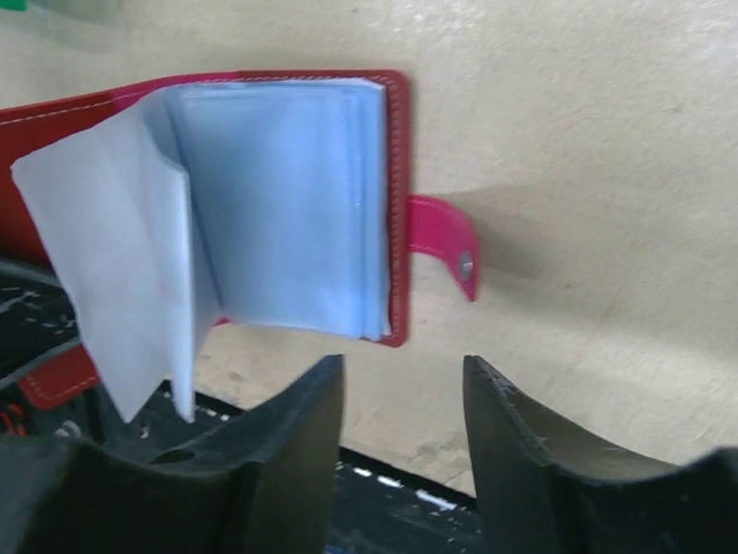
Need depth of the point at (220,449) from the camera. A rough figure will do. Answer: 8 cm
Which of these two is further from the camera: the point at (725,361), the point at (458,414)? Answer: the point at (458,414)
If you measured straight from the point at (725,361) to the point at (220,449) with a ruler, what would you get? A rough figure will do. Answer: 16 cm
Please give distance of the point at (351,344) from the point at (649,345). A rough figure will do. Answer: 12 cm
